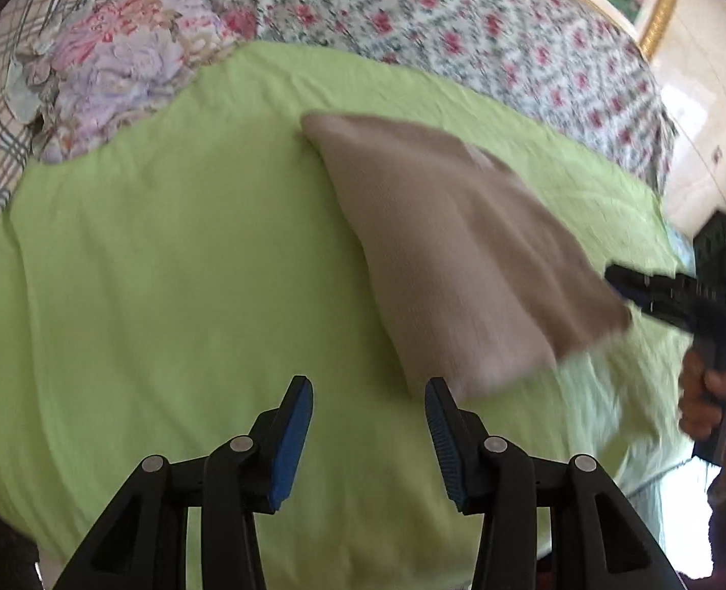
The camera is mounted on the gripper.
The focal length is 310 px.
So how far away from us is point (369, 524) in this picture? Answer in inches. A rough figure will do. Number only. 5
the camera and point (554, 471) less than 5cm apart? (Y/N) N
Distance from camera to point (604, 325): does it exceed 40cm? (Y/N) N
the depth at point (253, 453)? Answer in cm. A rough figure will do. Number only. 7
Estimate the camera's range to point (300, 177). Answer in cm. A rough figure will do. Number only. 28
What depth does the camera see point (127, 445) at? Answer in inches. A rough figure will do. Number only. 5
